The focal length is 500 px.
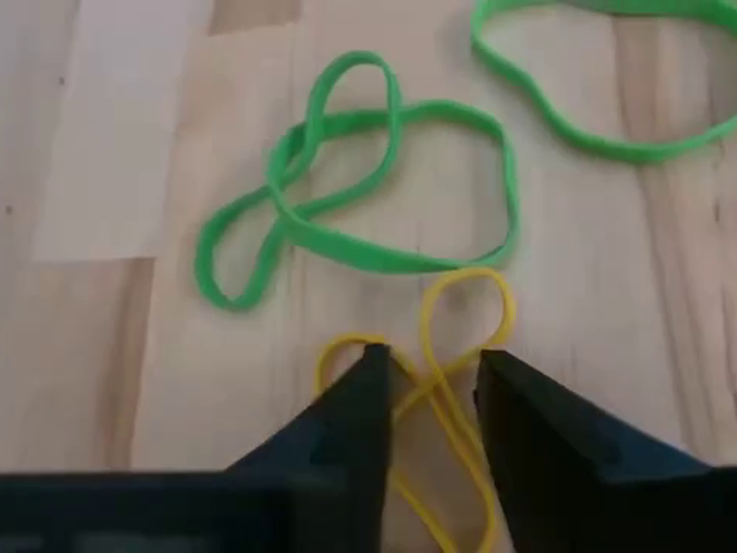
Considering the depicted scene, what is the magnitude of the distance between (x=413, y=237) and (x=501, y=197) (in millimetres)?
19

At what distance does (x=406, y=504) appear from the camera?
0.298 feet

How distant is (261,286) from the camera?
10.3 centimetres

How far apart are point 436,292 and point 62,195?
0.304 ft

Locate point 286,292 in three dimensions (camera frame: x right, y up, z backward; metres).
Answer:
(-0.017, -0.003, -0.103)

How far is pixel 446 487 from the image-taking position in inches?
3.53

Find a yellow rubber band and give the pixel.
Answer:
[456, 320]

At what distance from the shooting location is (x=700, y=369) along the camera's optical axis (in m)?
0.082

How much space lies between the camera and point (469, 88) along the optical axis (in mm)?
103

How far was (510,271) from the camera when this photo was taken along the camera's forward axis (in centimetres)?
9.5

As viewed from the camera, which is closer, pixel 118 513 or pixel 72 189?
pixel 118 513

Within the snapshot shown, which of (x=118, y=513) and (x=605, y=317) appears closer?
(x=118, y=513)

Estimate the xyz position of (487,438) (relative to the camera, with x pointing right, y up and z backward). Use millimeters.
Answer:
(22, -30, -92)

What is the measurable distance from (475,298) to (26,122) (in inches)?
4.73

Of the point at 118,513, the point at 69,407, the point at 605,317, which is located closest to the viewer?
the point at 118,513

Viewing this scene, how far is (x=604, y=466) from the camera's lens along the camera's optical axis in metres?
0.057

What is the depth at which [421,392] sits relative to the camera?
0.309 ft

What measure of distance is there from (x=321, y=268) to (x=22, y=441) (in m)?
0.076
